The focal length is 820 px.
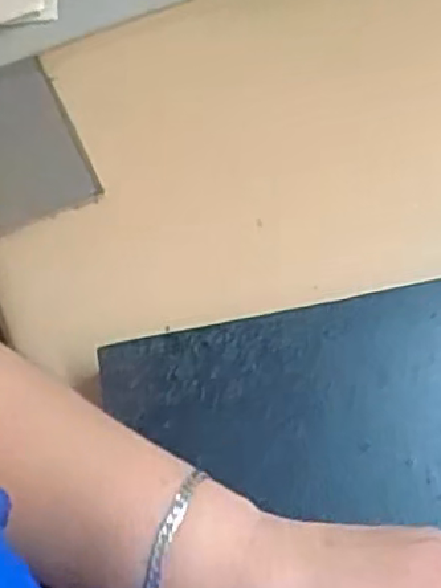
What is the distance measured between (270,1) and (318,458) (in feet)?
1.057

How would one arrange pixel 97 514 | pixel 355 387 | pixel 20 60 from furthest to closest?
pixel 20 60 > pixel 355 387 > pixel 97 514

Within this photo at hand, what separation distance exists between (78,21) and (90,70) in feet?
0.118

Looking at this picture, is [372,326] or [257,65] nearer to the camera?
[372,326]

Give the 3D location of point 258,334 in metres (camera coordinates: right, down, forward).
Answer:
(0.018, 0.018, 0.374)

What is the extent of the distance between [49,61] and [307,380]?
267 mm

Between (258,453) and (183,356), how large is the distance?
0.055 m

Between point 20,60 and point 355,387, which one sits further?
point 20,60

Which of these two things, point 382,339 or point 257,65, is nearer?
point 382,339

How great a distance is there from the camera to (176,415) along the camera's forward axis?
35.9 centimetres

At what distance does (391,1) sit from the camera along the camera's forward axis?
53.9 centimetres

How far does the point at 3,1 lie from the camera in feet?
1.654

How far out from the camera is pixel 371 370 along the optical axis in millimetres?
362

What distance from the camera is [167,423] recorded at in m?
0.358

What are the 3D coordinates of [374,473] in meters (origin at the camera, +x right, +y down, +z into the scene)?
(0.064, 0.074, 0.337)

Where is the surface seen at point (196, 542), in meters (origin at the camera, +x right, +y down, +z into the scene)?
(-0.007, 0.082, 0.275)

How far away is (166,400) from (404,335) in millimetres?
110

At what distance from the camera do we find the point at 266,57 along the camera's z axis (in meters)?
0.534

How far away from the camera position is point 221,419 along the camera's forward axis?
35.9 cm

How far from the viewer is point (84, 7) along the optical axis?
1.699 feet

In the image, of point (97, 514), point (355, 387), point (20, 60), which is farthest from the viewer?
point (20, 60)

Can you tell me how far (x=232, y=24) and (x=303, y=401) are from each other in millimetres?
276

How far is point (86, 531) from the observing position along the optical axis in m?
0.275
